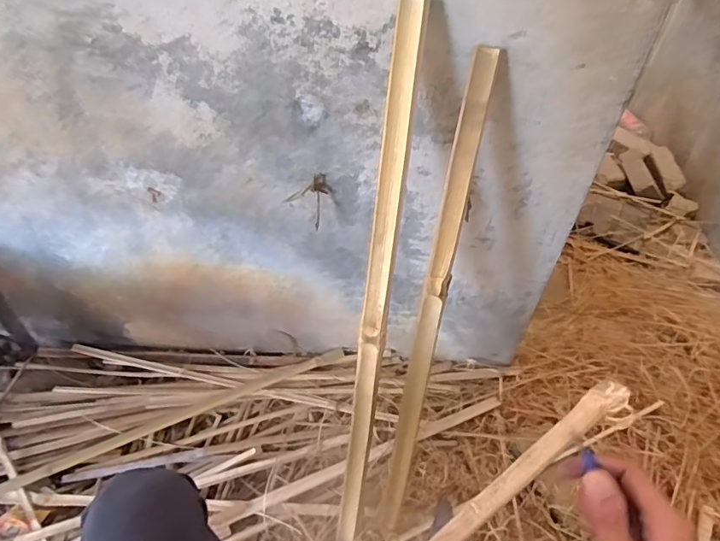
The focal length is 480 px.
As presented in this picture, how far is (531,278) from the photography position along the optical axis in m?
0.882

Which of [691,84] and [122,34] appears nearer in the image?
[122,34]

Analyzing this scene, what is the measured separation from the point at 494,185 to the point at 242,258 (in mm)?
477

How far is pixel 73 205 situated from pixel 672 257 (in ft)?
4.897

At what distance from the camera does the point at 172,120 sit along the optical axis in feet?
2.322

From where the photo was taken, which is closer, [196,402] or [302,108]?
[302,108]

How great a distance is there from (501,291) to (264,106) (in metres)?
0.539

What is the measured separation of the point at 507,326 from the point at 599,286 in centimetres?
47.3

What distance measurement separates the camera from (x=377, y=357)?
2.377 feet

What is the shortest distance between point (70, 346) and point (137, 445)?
1.010 ft

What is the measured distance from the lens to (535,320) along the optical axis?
125.1cm

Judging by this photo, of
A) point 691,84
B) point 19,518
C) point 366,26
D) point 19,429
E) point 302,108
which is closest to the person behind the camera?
point 366,26

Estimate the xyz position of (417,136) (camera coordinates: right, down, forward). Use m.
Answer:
(0.083, -0.193, 0.692)

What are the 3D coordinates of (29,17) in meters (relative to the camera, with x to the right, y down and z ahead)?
(-0.412, -0.316, 0.623)

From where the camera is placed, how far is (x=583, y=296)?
1.297 m

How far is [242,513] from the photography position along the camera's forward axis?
2.933 feet

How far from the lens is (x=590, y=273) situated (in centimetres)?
134.5

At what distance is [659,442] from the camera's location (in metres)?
0.940

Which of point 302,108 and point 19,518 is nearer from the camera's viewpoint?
point 302,108

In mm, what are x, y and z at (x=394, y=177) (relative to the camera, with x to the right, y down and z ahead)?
(45, -121, 628)

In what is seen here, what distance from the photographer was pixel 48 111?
0.717 metres

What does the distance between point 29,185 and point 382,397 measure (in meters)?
0.747

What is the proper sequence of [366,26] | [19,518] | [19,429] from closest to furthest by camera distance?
1. [366,26]
2. [19,518]
3. [19,429]
